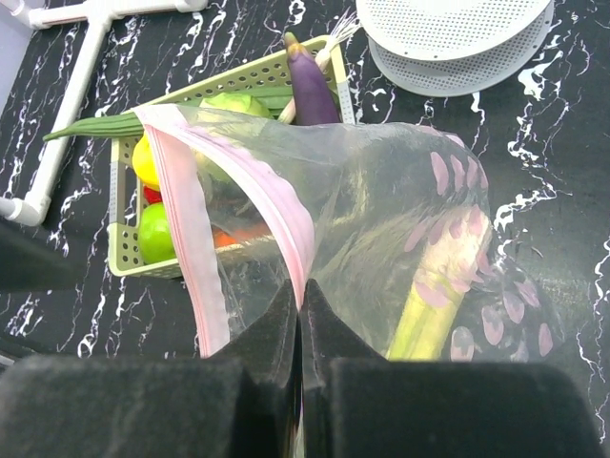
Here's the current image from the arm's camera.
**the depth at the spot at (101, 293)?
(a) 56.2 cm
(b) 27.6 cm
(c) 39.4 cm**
a

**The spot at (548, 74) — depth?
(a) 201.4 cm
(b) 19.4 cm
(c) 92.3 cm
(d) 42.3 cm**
d

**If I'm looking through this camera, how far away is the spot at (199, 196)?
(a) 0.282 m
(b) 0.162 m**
b

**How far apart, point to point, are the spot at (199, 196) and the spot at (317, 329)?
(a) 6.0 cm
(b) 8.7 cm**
b

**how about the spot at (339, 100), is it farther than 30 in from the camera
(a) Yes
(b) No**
b

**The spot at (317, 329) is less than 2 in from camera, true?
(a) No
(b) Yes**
a

